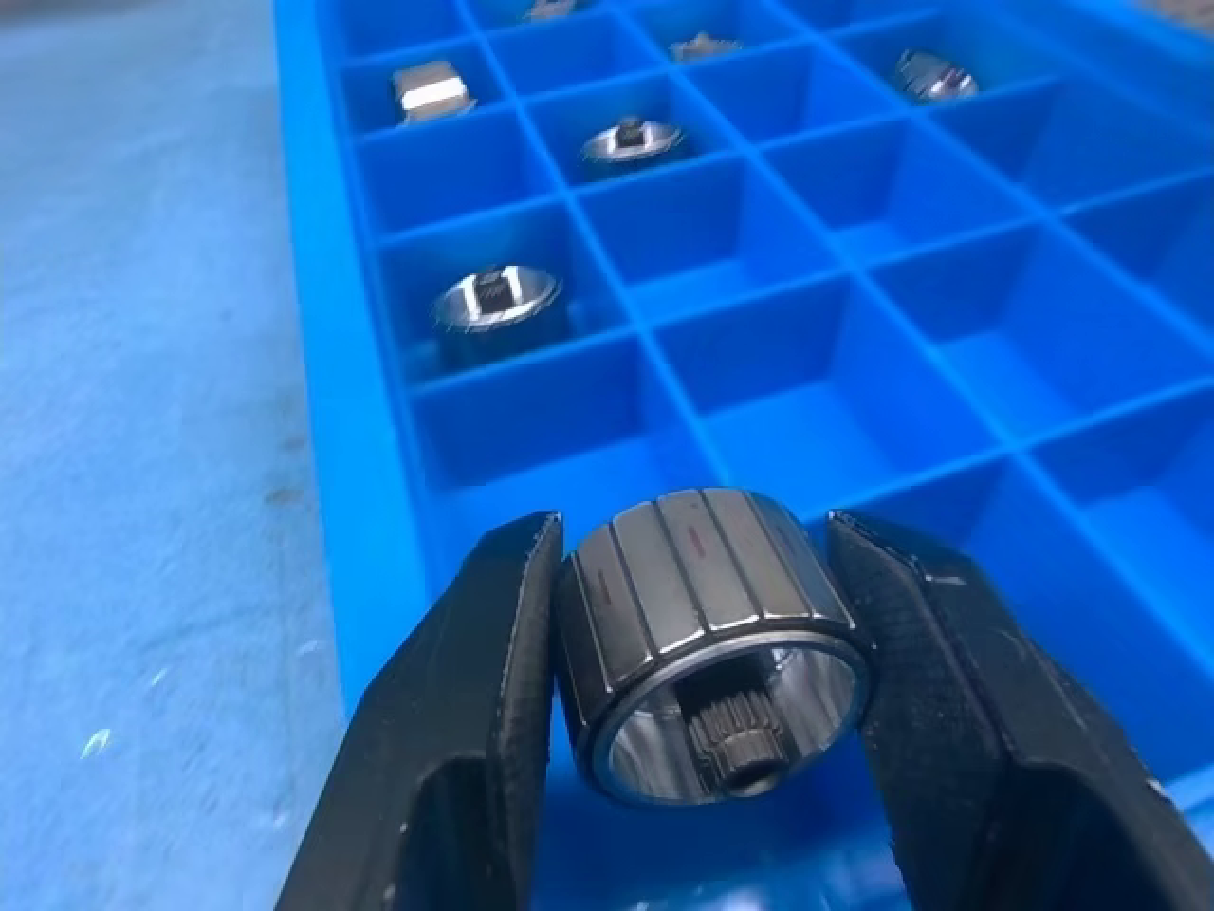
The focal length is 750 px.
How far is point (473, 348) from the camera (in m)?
0.180
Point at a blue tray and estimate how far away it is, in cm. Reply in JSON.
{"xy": [334, 410], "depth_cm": 12.2}
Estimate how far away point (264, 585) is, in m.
0.163
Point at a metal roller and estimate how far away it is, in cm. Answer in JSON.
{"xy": [712, 640], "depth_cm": 7.6}
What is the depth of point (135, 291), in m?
0.237
